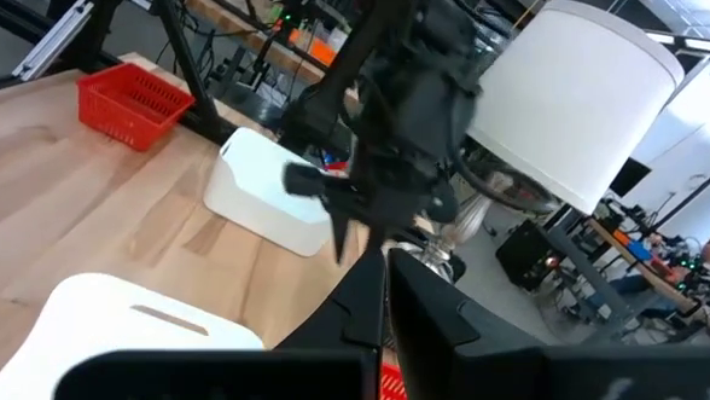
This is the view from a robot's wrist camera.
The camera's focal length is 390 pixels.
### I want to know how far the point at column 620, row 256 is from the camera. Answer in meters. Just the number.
3.497

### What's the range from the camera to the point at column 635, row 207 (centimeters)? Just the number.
364.8

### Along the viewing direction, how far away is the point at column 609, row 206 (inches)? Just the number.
145.0

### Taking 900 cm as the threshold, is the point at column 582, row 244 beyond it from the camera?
no

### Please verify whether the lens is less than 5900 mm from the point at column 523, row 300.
yes

